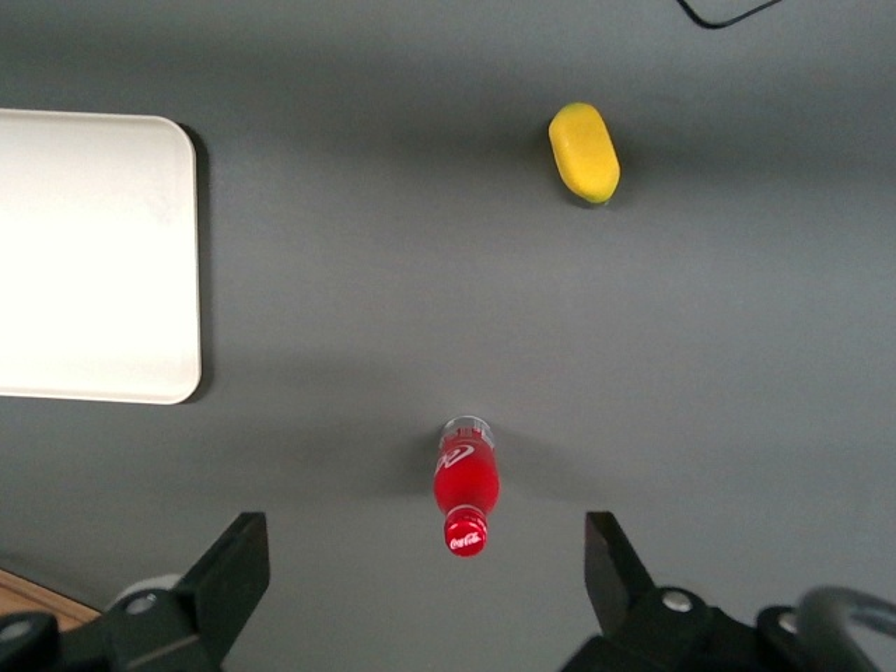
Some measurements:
Could the gripper sweep through the whole right half of the photo and hit the lemon?
Yes.
The lemon should sit in the middle of the final image. Trimming is not allowed, only adding canvas: which side, left or right?
Right.
When the tray at (91, 252) is dragged toward the photo's centre, which side of it leads, left or right?
Right.
